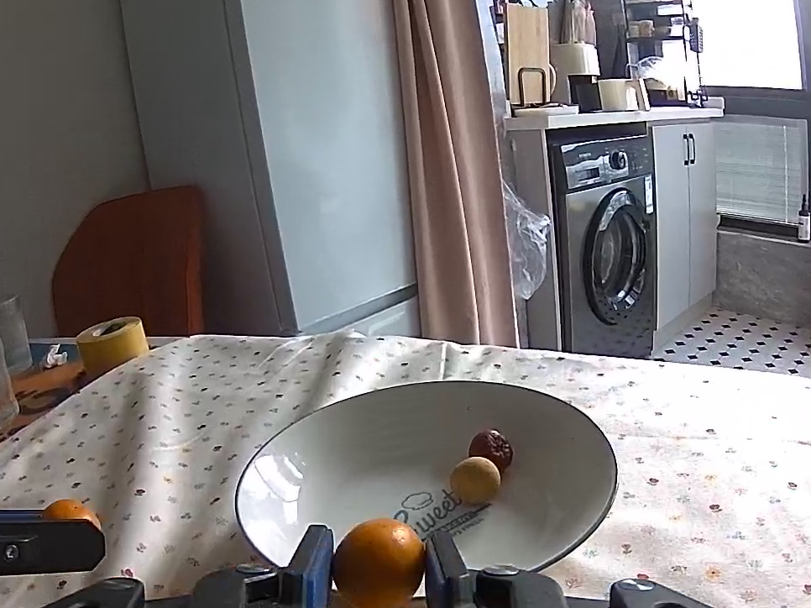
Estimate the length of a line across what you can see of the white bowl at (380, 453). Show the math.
True span: about 20.7 cm
Opposite edges: (244, 470), (617, 476)
Span in pixels = sqrt((617 - 244)^2 + (476 - 470)^2) = 373 px
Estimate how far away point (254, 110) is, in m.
1.020
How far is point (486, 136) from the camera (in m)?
1.290
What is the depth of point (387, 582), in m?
0.120
